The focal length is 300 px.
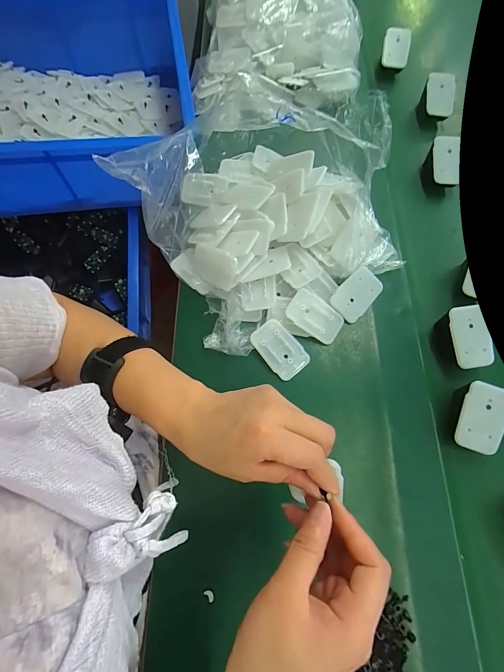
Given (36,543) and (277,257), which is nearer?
(36,543)

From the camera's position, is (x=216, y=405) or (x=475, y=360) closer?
(x=216, y=405)

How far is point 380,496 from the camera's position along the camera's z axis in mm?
313

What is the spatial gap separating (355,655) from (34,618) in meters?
0.162

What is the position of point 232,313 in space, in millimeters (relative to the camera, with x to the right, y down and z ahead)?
(-23, -27, 365)

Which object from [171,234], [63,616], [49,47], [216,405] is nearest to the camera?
[63,616]

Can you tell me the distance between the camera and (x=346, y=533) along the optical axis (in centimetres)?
19.8

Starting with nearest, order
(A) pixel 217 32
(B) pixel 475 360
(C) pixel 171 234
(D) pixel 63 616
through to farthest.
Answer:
1. (D) pixel 63 616
2. (B) pixel 475 360
3. (C) pixel 171 234
4. (A) pixel 217 32

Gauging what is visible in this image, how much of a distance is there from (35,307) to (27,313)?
0.041ft

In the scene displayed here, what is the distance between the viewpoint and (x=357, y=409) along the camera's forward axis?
13.43 inches

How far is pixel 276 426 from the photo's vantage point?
203mm

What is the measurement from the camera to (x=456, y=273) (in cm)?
39.9

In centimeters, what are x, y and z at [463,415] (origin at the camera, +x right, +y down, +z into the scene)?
(21.6, 8.1, 30.9)

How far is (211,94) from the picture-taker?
46.1 cm

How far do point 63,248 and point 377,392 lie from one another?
27.08 inches

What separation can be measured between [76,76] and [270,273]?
0.628m

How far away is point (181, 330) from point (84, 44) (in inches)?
23.61

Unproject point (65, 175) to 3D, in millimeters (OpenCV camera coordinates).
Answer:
(-302, -260, 491)

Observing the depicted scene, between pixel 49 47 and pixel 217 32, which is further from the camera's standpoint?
pixel 49 47

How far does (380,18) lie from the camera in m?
0.723

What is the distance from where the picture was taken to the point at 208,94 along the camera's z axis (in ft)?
1.515

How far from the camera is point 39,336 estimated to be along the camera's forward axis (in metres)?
0.249

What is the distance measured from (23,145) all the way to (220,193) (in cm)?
29.6
